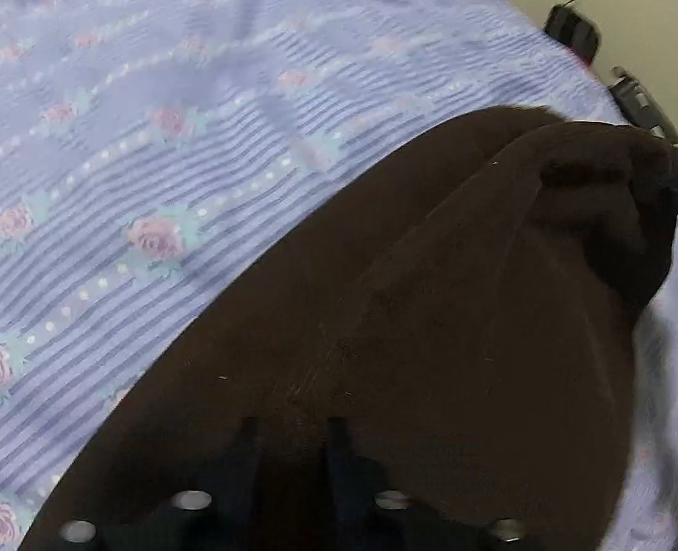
Q: Please tell me the depth of the lilac flowered sheet at pixel (x=80, y=160) as seen from the camera. Roughly is fine.
A: 14 centimeters
Q: In this picture, how far from the camera is the spot at pixel (x=398, y=64)? Roughly is fine.
A: 23 centimeters
Q: What distance separates the spot at pixel (x=499, y=545) from the camera? Roughly is fine.
A: 6 centimeters
Q: Give me the range from the camera to the spot at pixel (x=445, y=459). Roughly is fine.
A: 12 centimeters
